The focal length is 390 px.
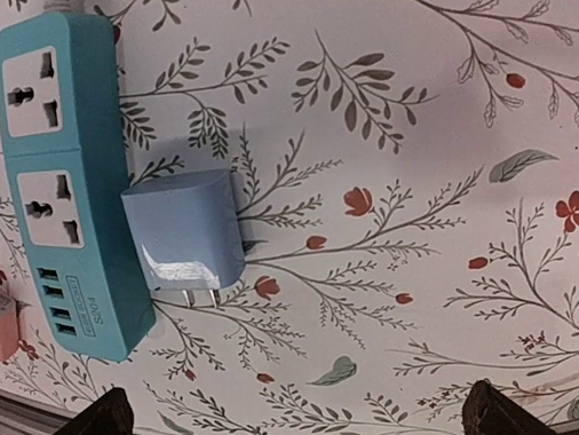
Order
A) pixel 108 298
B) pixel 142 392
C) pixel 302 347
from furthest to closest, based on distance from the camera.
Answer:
1. pixel 142 392
2. pixel 302 347
3. pixel 108 298

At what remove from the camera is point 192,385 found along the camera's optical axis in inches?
8.14

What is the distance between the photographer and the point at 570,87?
123 mm

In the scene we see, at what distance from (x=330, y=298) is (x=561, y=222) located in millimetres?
110

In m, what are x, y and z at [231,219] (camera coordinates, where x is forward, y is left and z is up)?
(0.154, 0.023, -0.001)

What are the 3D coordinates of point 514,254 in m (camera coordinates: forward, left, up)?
(0.151, -0.098, -0.017)

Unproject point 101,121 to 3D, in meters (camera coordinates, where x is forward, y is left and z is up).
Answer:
(0.144, 0.077, 0.039)

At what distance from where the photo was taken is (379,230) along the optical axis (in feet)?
0.517

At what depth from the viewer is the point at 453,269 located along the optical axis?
0.158 meters

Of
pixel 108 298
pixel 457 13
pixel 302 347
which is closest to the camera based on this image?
pixel 457 13

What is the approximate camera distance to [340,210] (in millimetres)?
157

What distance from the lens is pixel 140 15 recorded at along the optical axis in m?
0.141

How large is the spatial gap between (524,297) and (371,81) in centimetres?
12.0

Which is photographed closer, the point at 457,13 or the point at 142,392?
the point at 457,13

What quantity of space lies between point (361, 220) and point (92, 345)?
0.461ft

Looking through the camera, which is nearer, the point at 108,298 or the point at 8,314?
the point at 108,298

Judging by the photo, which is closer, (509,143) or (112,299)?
(509,143)

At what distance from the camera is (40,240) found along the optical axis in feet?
0.498

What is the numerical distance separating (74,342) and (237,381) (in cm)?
8.9

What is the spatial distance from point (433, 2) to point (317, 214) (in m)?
0.096

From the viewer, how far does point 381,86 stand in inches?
5.43

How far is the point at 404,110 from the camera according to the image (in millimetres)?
140

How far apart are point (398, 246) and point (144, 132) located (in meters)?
0.119
